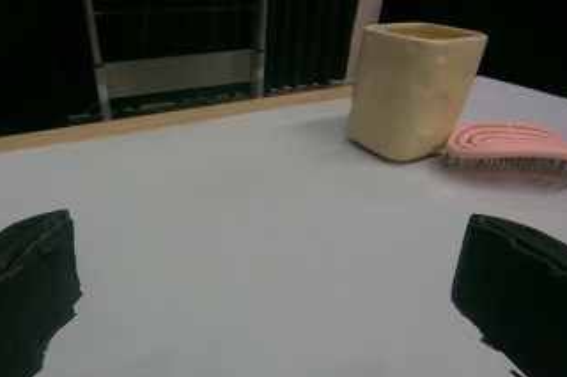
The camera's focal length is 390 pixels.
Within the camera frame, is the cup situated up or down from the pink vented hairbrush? up
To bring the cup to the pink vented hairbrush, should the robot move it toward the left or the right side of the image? right
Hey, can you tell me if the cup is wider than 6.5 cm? yes
